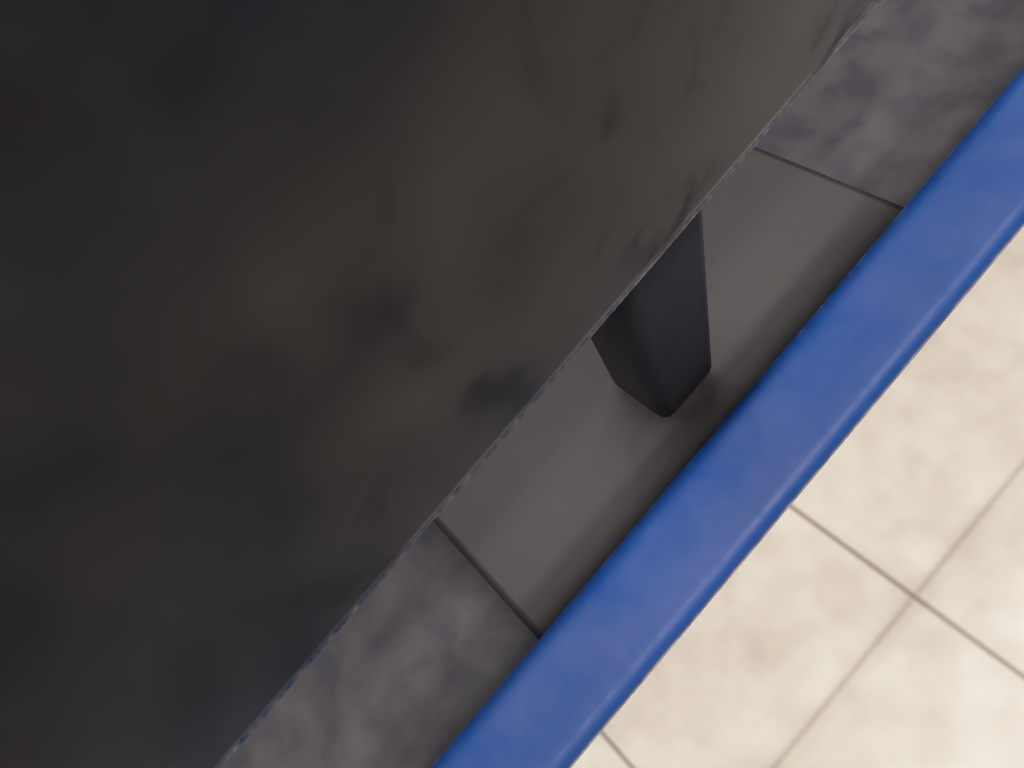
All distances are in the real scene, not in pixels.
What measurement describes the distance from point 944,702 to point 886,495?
35.8 centimetres

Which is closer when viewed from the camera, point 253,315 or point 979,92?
point 253,315

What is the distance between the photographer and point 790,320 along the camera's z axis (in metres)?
0.424

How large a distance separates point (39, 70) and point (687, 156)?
174mm

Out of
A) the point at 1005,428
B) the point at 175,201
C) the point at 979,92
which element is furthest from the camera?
the point at 1005,428

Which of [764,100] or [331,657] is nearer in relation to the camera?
[764,100]

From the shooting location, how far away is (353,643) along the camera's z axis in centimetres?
50.2

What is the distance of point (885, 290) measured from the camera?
341mm

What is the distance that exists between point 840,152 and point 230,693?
23.29 inches

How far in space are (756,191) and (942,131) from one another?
0.555 feet

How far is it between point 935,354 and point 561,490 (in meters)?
1.098

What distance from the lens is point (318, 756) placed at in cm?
47.9

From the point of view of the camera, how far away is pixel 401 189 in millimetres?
114

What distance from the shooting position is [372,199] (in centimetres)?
11.1

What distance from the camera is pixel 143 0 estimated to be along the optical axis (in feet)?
0.230

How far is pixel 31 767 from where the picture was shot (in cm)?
13.8

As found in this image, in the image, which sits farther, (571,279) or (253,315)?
(571,279)

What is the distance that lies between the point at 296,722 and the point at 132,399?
51.4 centimetres

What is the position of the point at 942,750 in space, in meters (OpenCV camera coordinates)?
(0.734, 0.625, 0.936)

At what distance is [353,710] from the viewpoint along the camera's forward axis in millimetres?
481

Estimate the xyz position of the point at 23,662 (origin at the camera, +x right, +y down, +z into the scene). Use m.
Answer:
(-0.105, 0.060, 0.118)

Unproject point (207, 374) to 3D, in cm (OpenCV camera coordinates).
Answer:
(-6.0, -0.2, 10.8)

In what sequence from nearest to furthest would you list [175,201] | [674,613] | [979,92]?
[175,201]
[674,613]
[979,92]
